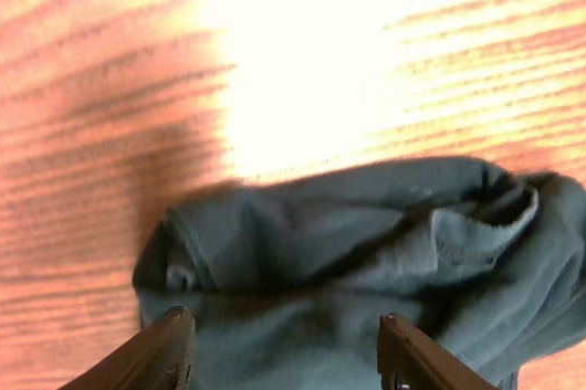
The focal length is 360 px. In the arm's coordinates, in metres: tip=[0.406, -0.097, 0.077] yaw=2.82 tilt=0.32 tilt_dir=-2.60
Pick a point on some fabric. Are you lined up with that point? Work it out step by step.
Fabric: pixel (448, 242)
Where the gripper would land: (254, 240)
Gap right in the image ≈ 0.083 m
Gap up in the image ≈ 0.000 m
Image right, in the arm's axes = (cos(yaw), sin(yaw)) = (cos(2.82), sin(2.82)) = (-0.949, 0.316)
Image up, in the arm's axes = (-sin(yaw), cos(yaw)) = (-0.316, -0.949)
Move = gap right · image right + gap up · image up = 0.083 · (-0.949, 0.316) + 0.000 · (-0.316, -0.949) = (-0.079, 0.026) m
New position = tip + move = (0.406, -0.097) + (-0.079, 0.026) = (0.327, -0.071) m
Distance to move = √((-0.079)² + 0.026²) = 0.083 m
Lined up (within 0.02 m)? 0.083 ≥ 0.02, so no
